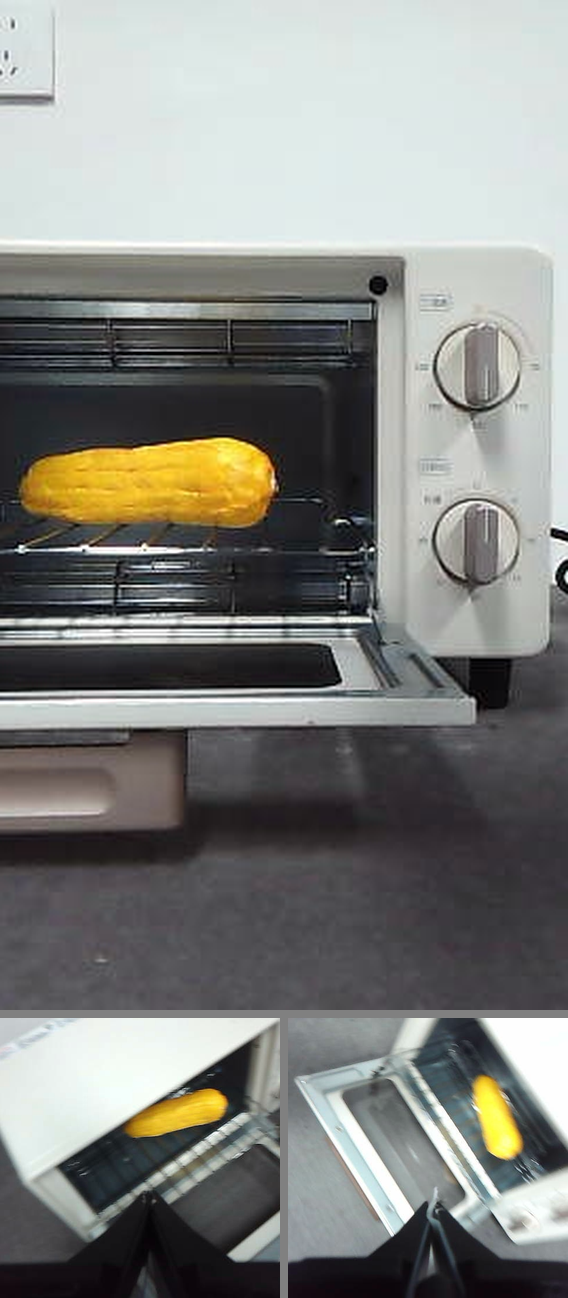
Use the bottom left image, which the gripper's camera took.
- the corn at x=176, y=1111 span across: 3.9cm.
- the corn at x=176, y=1111 measured length: 13.2cm.
- the corn at x=176, y=1111 distance from viewpoint: 38.2cm.
